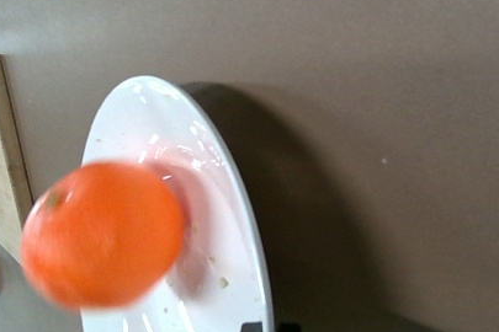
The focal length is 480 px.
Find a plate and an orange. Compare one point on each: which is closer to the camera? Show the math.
Plate: at (242, 215), depth ~ 15.3 cm
Orange: at (102, 235), depth ~ 19.9 cm
Depths: 15.3 < 19.9
Closer to the camera: plate
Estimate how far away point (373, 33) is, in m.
0.147
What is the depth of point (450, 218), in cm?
14.3
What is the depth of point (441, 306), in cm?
15.3
